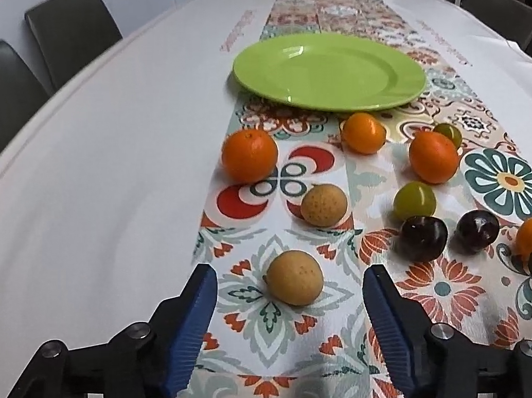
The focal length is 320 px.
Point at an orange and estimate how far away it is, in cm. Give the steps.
Pixel: (248, 152)
Opposite edges: (221, 156), (277, 156)
Size in the image = 277 − 221 = 56 px
Physical size ≈ 3.8 cm
Depth = focal length × physical size ÷ size in the image = 320 × 3.8 ÷ 56 = 21.7 cm
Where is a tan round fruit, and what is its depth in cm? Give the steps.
Pixel: (294, 280)
Opposite edges: (270, 265), (321, 290)
Size in the image = √((321 − 270)² + (290 − 265)²) = 57 px
Physical size ≈ 2.8 cm
Depth = focal length × physical size ÷ size in the image = 320 × 2.8 ÷ 57 = 15.7 cm
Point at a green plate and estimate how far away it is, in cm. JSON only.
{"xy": [312, 71], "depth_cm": 34.5}
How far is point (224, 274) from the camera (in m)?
0.172
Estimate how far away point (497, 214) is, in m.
0.199
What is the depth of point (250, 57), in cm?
34.8
